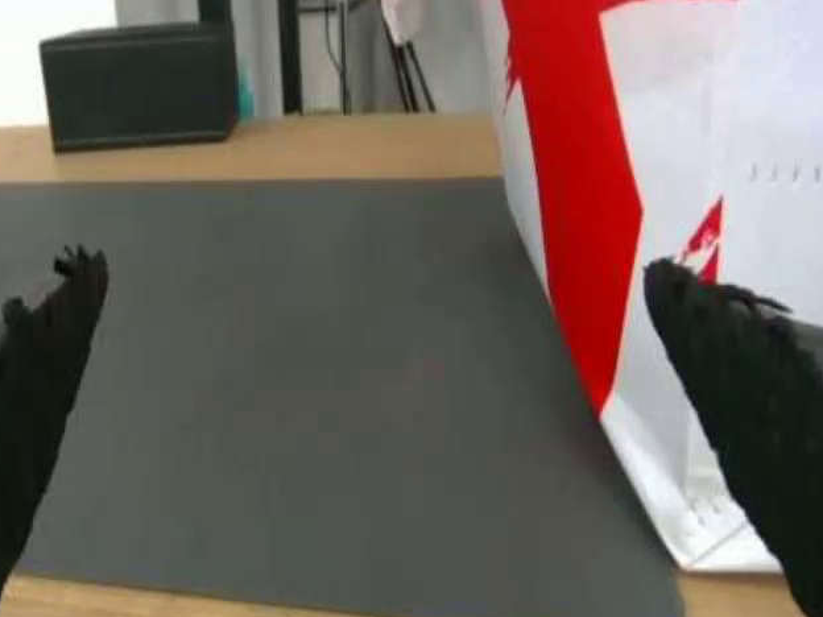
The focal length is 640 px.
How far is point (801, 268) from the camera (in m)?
0.187
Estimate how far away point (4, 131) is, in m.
0.867
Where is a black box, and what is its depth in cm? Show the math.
Position in the image: (157, 85)
Opposite edges: (47, 92), (236, 79)
Span in pixels = √((236 − 47)² + (92 − 79)²) = 189 px
True span ≈ 21.3 cm
Depth = focal length × true span ÷ span in pixels = 640 × 21.3 ÷ 189 = 72.1 cm
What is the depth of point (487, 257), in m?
0.426
